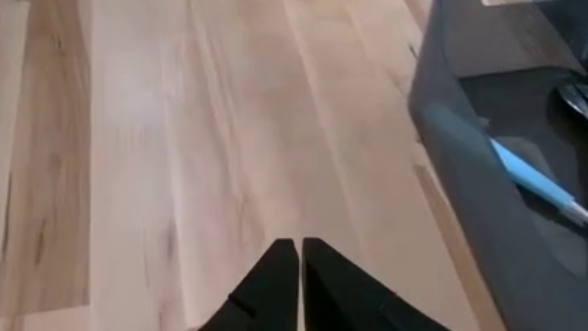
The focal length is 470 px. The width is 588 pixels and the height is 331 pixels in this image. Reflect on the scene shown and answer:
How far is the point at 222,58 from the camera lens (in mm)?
308

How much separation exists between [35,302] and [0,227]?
0.158 ft

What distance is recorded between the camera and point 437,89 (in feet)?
0.817

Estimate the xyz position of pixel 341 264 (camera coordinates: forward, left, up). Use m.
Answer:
(0.088, -0.009, -0.019)

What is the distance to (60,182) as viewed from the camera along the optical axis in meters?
0.249

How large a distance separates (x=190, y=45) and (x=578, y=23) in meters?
0.242

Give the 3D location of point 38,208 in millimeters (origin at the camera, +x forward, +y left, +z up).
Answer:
(239, 136, -23)

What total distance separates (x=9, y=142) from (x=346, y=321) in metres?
0.259

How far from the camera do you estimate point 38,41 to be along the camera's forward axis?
0.997ft

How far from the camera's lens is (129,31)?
31.6 cm

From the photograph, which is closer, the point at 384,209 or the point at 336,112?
the point at 384,209

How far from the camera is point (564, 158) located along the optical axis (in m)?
0.283

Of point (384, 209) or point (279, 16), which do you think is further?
point (279, 16)

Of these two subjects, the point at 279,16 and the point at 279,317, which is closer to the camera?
the point at 279,317

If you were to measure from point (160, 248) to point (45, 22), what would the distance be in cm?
19.4

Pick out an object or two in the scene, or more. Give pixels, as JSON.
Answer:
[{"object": "grey bin", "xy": [465, 76]}]

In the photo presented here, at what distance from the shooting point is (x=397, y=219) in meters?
0.255

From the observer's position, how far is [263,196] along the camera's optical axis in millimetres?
256
